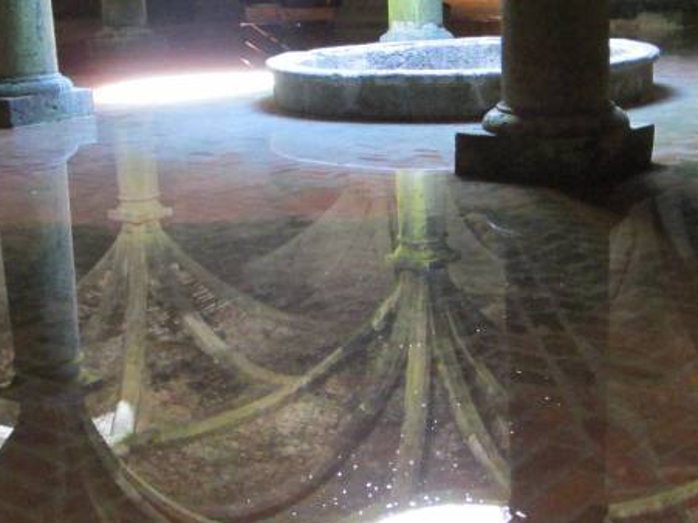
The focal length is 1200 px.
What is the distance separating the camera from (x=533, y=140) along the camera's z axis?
6696mm

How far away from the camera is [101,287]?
194 inches

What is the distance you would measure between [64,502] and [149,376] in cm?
91

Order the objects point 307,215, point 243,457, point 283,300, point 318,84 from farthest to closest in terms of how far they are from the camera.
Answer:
point 318,84
point 307,215
point 283,300
point 243,457

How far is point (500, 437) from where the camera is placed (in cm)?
328

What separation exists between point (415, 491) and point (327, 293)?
72.2 inches

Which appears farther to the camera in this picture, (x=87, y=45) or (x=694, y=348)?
(x=87, y=45)

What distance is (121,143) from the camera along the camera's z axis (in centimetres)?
875

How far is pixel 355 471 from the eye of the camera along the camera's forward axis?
10.2 feet

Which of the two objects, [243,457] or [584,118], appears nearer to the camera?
[243,457]

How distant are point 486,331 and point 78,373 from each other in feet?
4.54

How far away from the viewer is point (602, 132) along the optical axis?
265 inches

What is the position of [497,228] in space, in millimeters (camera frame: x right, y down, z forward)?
(703, -158, 5673)

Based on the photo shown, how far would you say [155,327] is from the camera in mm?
4404

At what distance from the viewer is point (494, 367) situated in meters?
3.80

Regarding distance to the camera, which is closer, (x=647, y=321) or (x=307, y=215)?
(x=647, y=321)

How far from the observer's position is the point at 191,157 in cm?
799

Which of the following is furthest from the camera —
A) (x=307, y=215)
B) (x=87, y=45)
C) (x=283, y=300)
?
(x=87, y=45)

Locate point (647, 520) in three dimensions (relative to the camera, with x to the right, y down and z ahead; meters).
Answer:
(0.69, 0.60, 2.78)

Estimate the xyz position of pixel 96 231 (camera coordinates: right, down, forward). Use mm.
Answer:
(-1240, -149, 5894)

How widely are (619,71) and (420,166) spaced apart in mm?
2801

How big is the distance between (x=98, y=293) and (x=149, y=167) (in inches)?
115

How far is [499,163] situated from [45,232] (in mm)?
2547
